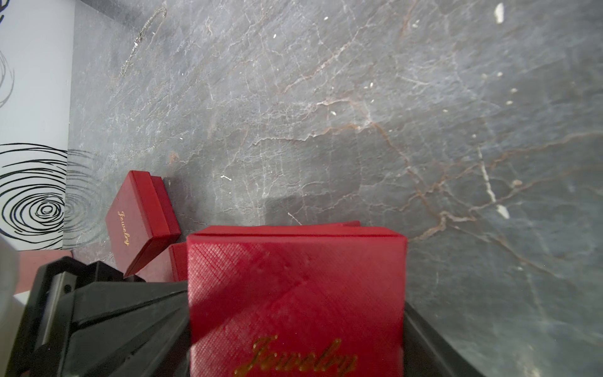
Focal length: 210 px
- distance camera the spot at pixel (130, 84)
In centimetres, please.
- The depth is 32.7 centimetres.
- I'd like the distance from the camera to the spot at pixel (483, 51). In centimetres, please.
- 10.5 centimetres, roughly.
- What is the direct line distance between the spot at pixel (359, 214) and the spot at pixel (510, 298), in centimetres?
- They're about 7.6 centimetres apart.
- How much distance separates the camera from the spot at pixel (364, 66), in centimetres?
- The depth is 13.6 centimetres.
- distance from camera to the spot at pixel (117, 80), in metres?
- I'd estimate 0.355 metres.
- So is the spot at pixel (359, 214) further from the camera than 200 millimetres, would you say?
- no
